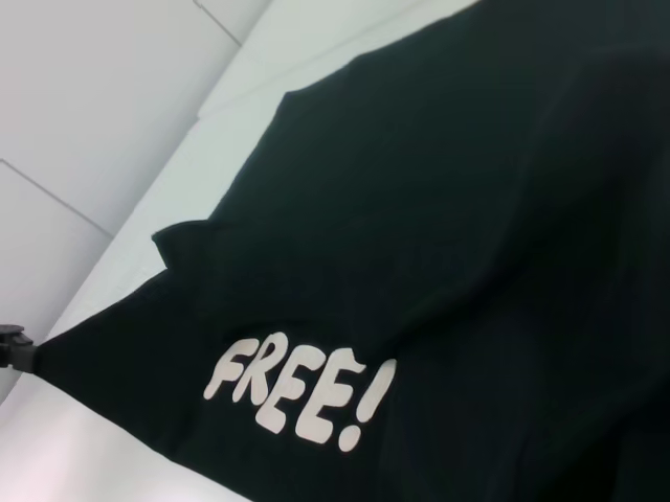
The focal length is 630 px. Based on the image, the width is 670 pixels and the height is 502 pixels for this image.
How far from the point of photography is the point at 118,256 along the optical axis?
836 millimetres

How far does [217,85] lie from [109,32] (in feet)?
0.567

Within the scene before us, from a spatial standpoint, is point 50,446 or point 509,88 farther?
point 50,446

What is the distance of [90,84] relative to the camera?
0.945 m

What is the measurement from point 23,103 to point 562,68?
2.529 ft

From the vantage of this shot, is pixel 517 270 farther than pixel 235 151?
No

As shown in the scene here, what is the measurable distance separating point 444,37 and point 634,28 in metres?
0.165

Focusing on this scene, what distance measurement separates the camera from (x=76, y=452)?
1.820 feet

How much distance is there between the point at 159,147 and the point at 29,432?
19.51 inches

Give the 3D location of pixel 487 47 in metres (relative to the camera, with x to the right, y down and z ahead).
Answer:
(0.103, -0.144, 0.448)

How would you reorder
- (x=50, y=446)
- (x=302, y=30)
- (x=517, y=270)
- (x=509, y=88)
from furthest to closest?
(x=302, y=30) > (x=50, y=446) > (x=509, y=88) > (x=517, y=270)

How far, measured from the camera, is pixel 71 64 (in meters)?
0.928

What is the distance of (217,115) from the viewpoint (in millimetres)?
913

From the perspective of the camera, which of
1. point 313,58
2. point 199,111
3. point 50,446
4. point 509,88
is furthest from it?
point 199,111

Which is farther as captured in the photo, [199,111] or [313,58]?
[199,111]

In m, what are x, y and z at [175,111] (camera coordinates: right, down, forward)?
(-0.267, -0.229, 1.027)

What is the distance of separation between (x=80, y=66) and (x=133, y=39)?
0.096 metres

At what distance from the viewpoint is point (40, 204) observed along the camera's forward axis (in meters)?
0.907

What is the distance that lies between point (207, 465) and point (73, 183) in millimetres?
667

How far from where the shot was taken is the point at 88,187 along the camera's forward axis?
3.107ft

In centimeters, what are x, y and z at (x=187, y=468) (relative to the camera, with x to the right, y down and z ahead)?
(-9.7, 13.6, 40.5)

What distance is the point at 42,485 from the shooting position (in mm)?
562

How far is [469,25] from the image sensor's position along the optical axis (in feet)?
1.579
